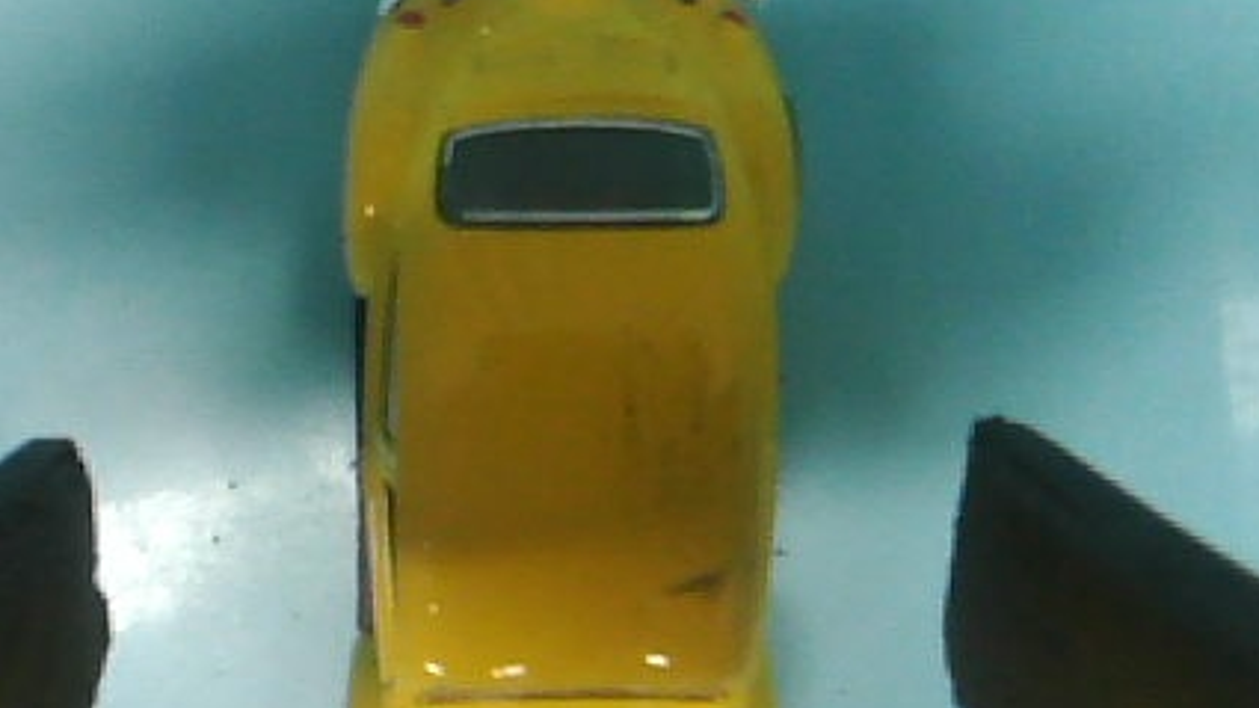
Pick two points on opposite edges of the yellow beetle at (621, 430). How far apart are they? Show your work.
Actual span ≈ 3.7 cm
Edge pixels: (355, 429), (776, 432)
Span in the image = √((776 − 355)² + (432 − 429)²) = 421 px
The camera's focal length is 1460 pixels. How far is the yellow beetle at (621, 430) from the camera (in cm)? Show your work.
Depth = focal length × actual span / span in the image = 1460 × 3.7 / 421 = 12.8 cm
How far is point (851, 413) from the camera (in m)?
0.165
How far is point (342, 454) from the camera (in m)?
0.164
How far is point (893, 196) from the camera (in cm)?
16.1
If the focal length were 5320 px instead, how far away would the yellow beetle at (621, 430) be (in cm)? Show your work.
Depth = focal length × actual span / span in the image = 5320 × 3.7 / 421 = 46.8 cm
